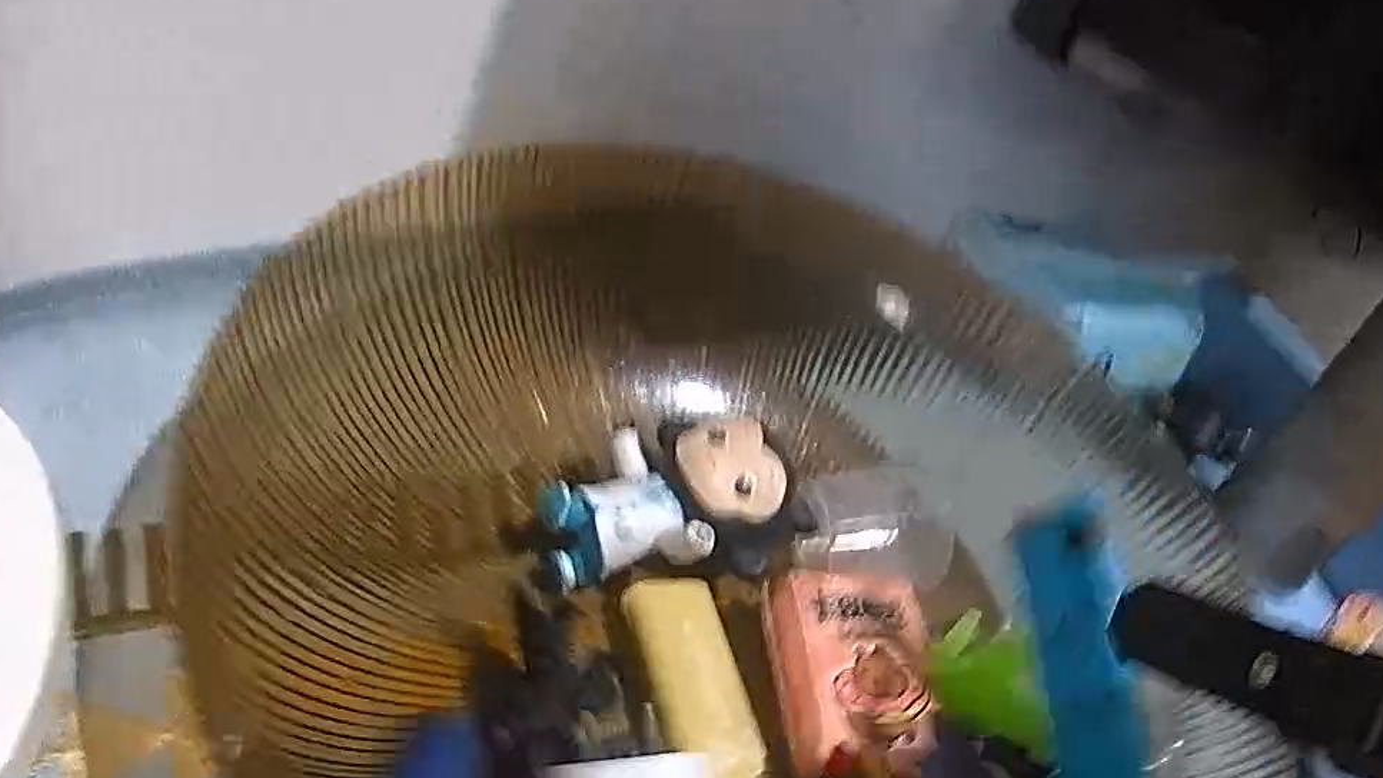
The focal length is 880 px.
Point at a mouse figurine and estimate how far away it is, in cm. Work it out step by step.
Pixel: (632, 516)
Endpoints: (543, 580), (671, 487)
Size in pixels = sqrt((671 - 543)**2 + (580 - 487)**2) = 158 px
Real size ~ 4.0 cm
Distance = focal length * real size / size in pixels = 880 * 4.0 / 158 = 22.3 cm
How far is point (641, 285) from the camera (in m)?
0.265
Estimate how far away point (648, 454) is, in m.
0.236
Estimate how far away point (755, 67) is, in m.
0.271
